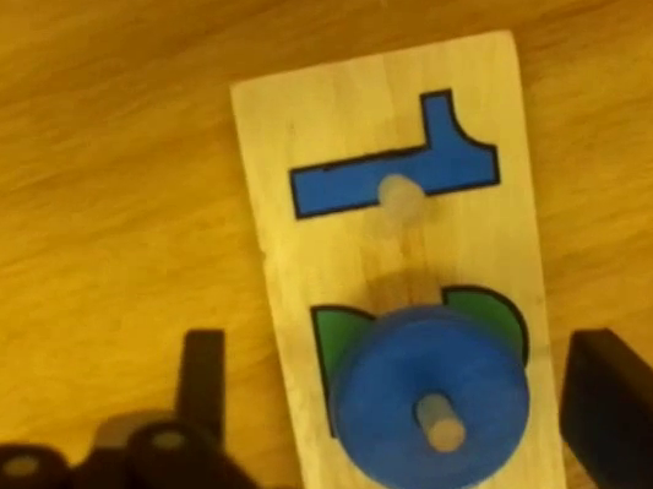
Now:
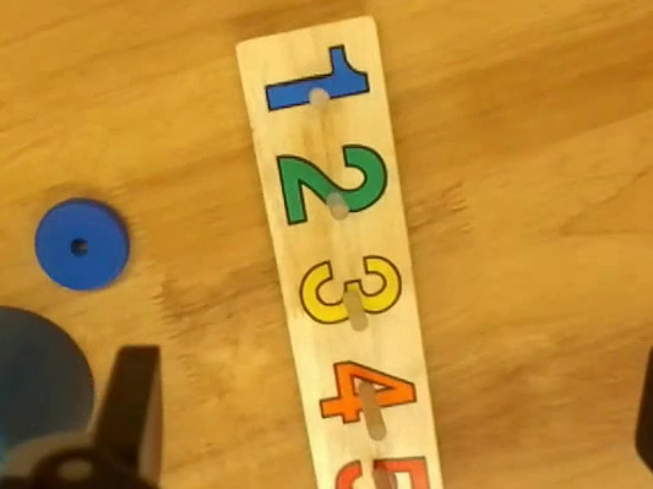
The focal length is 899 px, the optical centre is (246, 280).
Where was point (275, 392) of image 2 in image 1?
out of view
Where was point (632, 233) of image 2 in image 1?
out of view
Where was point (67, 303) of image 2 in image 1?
out of view
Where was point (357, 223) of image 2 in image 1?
out of view
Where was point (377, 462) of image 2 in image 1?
out of view
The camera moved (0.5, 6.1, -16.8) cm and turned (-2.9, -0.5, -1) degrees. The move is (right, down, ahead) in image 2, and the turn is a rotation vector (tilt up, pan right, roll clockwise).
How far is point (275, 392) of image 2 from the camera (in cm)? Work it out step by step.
In image 1: out of view, so can't triangulate
Estimated depth ~ 39.0 cm
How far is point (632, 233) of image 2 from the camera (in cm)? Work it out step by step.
In image 1: out of view, so can't triangulate
Estimated depth ~ 36.8 cm
